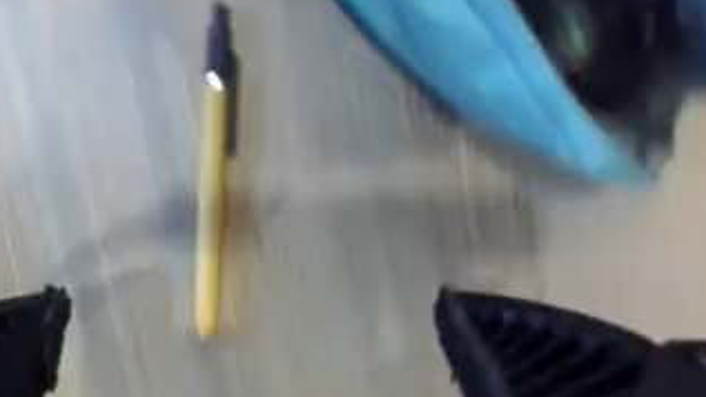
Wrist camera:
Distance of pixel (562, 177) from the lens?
14.6 in or so.

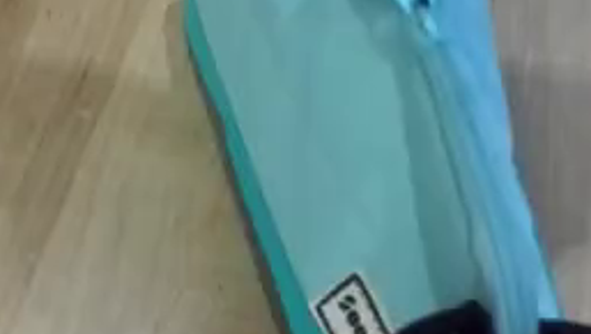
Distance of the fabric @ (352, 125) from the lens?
9.1 in or so.

